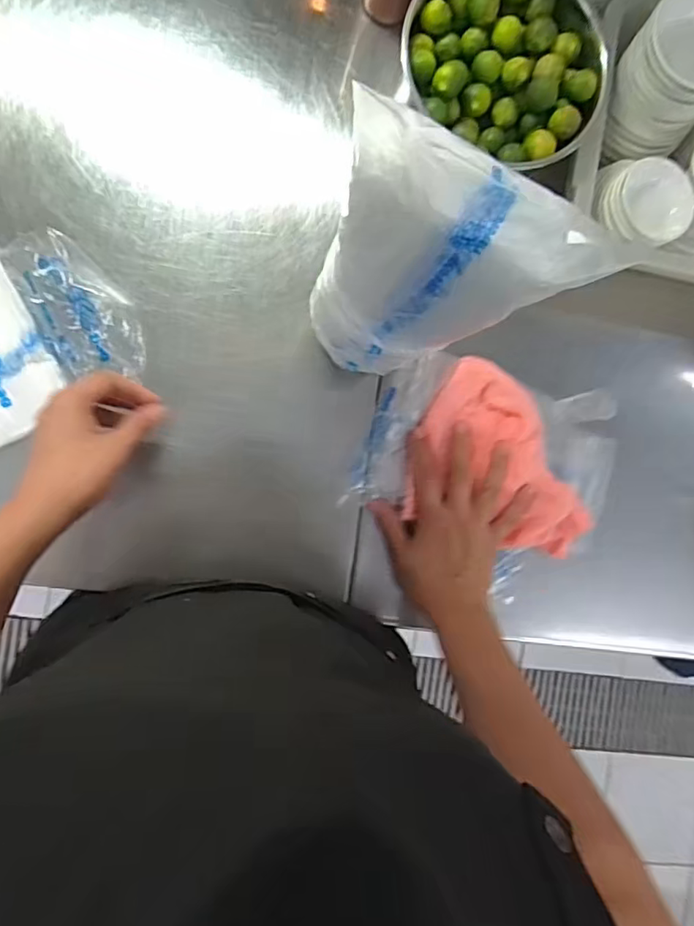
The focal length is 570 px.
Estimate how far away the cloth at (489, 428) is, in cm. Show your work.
Edge pixels: (502, 369), (502, 548)
Actual size: about 17.6 cm
Size in pixels = 548 - 369 = 179 px
Distance = focal length * actual size / size in pixels = 570 * 17.6 / 179 = 56.0 cm
